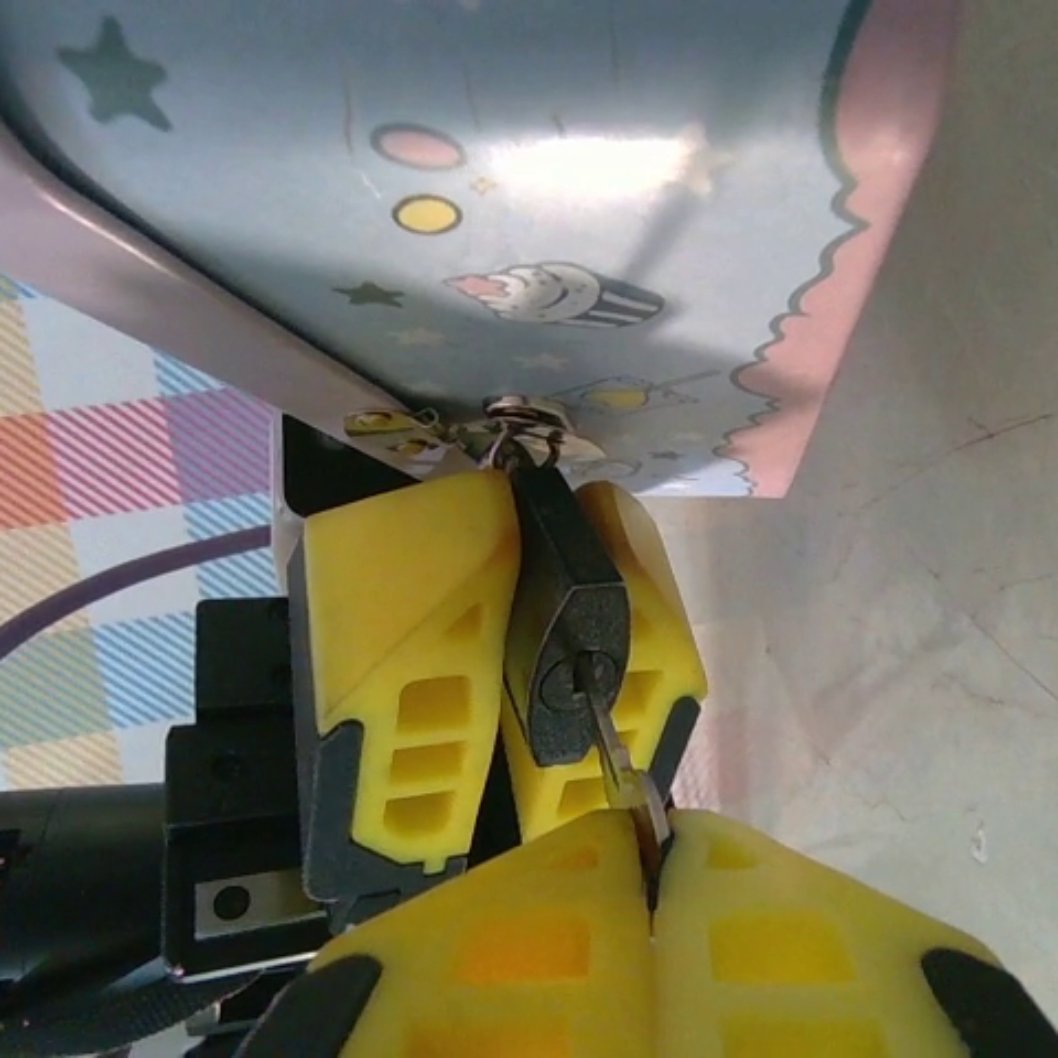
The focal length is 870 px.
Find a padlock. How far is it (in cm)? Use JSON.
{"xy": [563, 611], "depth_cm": 10.8}
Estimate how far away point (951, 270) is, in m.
0.17
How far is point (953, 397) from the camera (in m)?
0.17
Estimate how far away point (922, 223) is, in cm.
17.2
